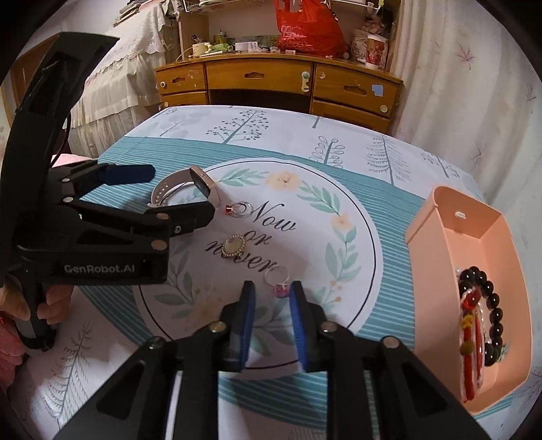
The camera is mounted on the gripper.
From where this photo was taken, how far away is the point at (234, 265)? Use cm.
It's 14.3 cm away.
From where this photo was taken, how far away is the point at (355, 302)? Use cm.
It's 12.6 cm away.
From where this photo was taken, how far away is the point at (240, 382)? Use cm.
It's 9.6 cm away.
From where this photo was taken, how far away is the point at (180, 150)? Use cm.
It's 23.8 cm away.
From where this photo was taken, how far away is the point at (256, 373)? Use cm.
It's 10.0 cm away.
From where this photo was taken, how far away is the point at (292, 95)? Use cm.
It's 72.9 cm away.
